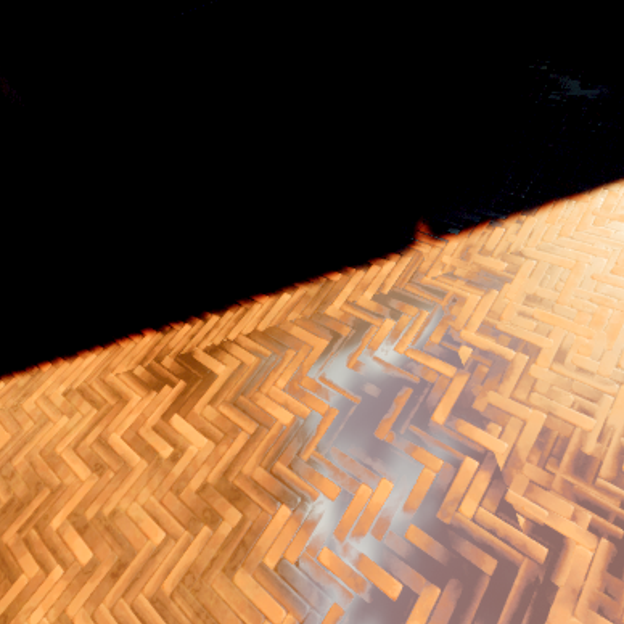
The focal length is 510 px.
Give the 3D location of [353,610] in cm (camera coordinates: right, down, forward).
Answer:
(21, 140, 271)

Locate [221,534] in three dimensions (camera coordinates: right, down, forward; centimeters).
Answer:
(-50, 122, 315)

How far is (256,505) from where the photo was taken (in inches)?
124

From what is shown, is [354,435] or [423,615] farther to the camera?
[354,435]

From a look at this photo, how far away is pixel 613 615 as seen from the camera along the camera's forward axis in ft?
7.70

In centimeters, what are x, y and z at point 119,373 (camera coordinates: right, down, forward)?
(-144, 44, 410)

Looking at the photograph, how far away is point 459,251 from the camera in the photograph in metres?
3.64

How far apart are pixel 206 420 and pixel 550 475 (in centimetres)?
210

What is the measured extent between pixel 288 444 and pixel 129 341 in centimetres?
172

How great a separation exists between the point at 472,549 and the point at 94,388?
9.41 ft

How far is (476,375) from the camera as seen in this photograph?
10.2 ft

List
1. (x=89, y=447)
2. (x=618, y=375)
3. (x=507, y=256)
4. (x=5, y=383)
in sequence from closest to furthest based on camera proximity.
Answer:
(x=618, y=375)
(x=507, y=256)
(x=89, y=447)
(x=5, y=383)

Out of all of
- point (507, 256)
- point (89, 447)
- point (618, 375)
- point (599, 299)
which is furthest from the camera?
point (89, 447)

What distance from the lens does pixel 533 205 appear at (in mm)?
3646

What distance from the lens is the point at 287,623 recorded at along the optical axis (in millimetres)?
2788

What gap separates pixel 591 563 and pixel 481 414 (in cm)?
82

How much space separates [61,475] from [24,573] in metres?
0.56

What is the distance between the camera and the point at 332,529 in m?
2.94

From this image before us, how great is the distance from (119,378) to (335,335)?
1.70 m

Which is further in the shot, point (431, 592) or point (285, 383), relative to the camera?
point (285, 383)

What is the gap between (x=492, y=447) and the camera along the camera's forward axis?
286 cm

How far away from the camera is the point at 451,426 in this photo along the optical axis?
3.01 metres

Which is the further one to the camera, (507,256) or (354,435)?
(507,256)
